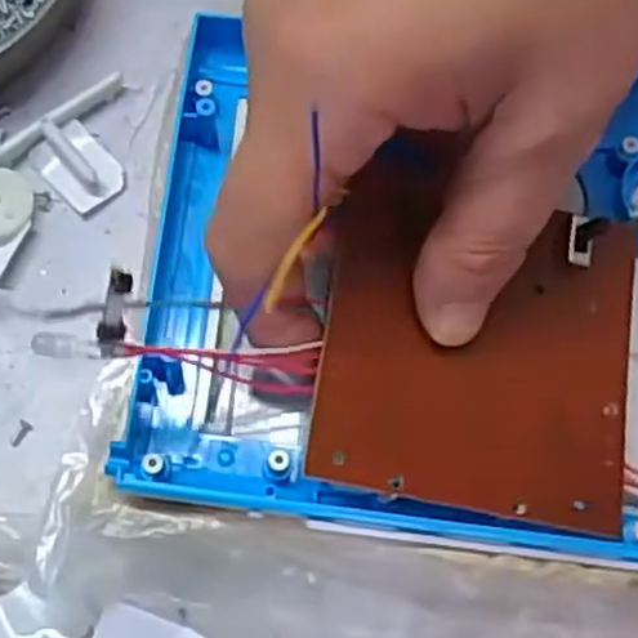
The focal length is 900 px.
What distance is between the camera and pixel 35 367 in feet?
0.826

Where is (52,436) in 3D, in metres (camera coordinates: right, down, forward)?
(-0.074, 0.032, 0.245)

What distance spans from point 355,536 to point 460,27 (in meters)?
0.112

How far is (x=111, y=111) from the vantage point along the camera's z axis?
28.3 centimetres

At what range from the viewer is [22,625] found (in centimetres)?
22.4

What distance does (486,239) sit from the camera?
189 mm

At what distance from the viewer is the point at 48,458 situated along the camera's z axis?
243 millimetres

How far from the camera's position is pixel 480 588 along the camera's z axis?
0.207 m

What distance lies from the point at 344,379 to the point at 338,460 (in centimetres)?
1.8

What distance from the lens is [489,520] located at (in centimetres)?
20.8

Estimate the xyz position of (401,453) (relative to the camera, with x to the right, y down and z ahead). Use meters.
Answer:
(0.018, 0.029, 0.206)

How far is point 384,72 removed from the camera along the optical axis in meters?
0.158

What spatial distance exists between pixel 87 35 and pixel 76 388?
4.89 inches

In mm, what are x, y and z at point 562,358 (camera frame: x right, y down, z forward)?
(56, 9, 217)

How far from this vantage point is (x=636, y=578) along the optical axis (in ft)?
0.680

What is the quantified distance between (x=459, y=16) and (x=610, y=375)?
101 mm
